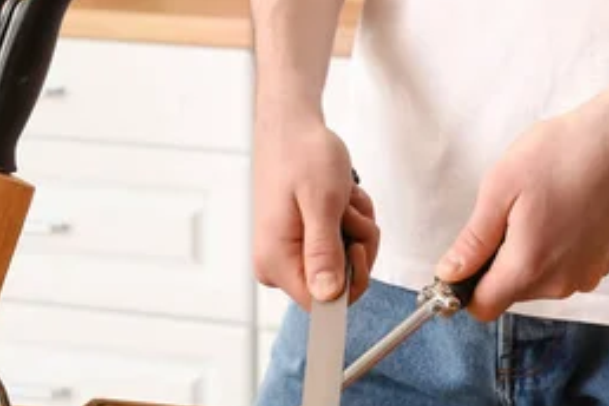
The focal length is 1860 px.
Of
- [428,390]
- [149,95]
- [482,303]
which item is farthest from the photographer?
[149,95]

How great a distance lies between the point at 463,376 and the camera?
1212mm

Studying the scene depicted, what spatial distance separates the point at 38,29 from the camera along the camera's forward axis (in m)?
1.03

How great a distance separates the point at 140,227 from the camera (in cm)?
245

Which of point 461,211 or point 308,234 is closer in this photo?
point 308,234

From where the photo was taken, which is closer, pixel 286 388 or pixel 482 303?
pixel 482 303

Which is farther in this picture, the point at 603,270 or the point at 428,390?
the point at 428,390

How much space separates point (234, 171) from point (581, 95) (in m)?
1.21

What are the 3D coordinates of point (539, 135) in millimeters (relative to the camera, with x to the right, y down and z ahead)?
(127, -36, 1002)

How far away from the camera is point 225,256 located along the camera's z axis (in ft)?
7.96

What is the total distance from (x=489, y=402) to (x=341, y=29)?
3.58ft

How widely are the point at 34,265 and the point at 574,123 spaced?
62.2 inches

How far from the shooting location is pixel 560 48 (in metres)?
1.21

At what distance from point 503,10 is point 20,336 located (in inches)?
56.1

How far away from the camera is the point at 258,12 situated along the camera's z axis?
126 cm

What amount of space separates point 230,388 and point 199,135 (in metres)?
0.34

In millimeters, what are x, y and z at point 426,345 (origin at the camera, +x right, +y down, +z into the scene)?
(80, 94, 1222)

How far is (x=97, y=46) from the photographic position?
2411 millimetres

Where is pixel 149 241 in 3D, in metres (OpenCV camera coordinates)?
(-0.20, 0.05, 2.45)

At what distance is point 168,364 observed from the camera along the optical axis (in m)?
2.49

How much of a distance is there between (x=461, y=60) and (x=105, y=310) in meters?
1.32

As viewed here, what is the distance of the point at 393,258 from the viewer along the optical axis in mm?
1276

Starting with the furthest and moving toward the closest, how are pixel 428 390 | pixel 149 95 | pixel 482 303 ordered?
pixel 149 95 > pixel 428 390 > pixel 482 303
